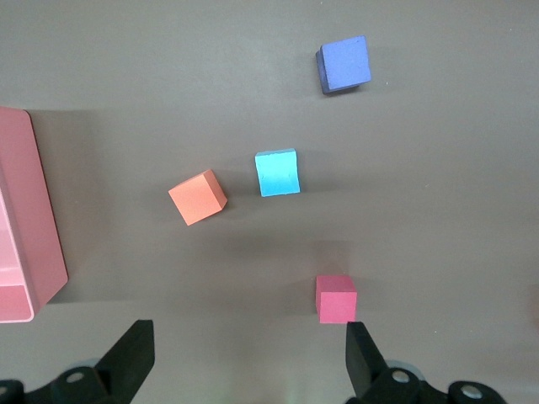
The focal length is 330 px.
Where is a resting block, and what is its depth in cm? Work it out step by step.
Pixel: (199, 197)
Edge pixels: (178, 208), (220, 187)
Size in the image = √((220 − 178)² + (208 − 187)²) = 47 px
Real size ≈ 7.3 cm
Distance from the camera = focal length × real size ÷ size in the image = 330 × 7.3 ÷ 47 = 51.3 cm
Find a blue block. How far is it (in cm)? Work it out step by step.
Pixel: (341, 59)
Edge pixels: (338, 41), (349, 87)
Size in the image = √((349 − 338)² + (87 − 41)²) = 47 px
Real size ≈ 6.1 cm
Distance from the camera = focal length × real size ÷ size in the image = 330 × 6.1 ÷ 47 = 42.8 cm
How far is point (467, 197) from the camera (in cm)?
54.5
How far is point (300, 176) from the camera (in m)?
0.538
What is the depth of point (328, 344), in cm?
62.1
